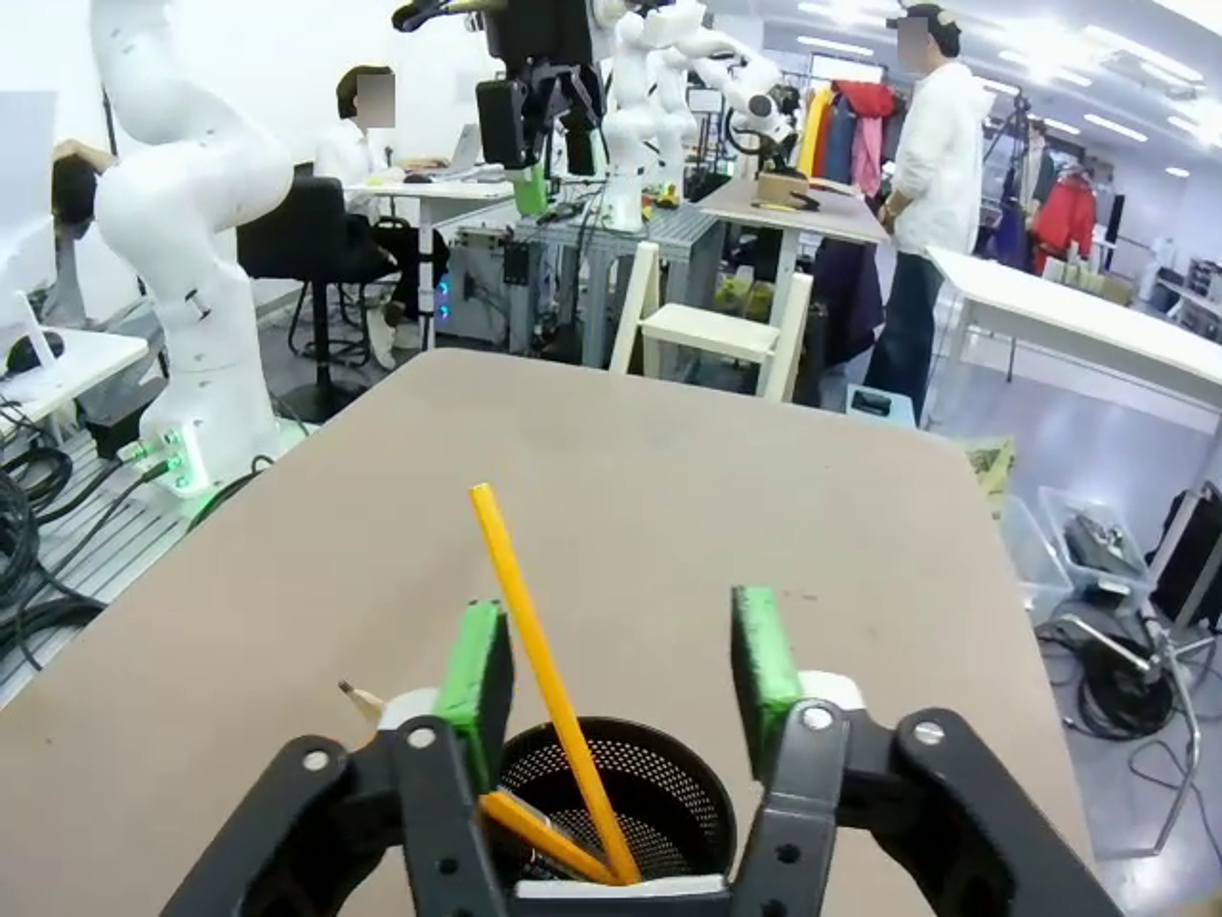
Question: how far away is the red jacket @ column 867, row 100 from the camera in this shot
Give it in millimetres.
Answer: 3454 mm.

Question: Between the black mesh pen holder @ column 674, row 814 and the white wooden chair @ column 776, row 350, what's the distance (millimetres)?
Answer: 1353 mm.

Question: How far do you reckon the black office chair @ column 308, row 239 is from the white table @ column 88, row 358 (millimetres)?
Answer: 1333 mm.

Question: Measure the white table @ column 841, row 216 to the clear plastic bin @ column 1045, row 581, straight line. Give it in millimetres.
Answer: 1305 mm.

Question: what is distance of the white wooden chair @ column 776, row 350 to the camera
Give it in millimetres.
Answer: 1469 mm.

